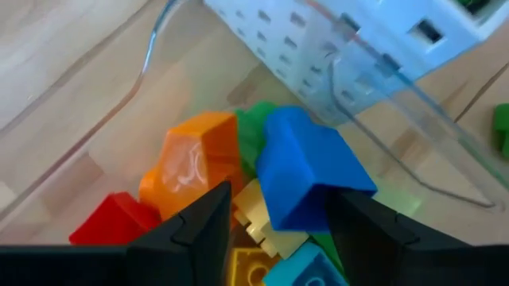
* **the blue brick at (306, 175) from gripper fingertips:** 19 millimetres
